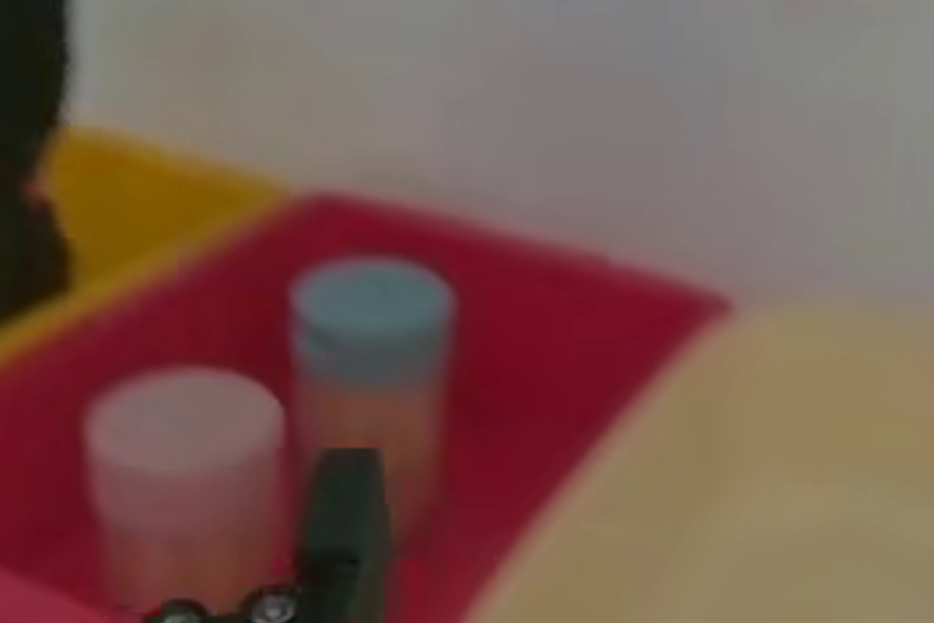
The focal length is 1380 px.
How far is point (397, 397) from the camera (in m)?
0.444
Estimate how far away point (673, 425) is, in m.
0.459
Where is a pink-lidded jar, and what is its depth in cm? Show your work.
Position in the image: (176, 519)
Edges: (91, 494), (276, 487)
Span in the image = √((276 - 91)² + (494 - 487)²) = 185 px
Physical span ≈ 5.1 cm
Distance from the camera = focal length · physical span / span in the image = 1380 · 5.1 / 185 = 38.0 cm
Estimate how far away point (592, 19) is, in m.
0.528
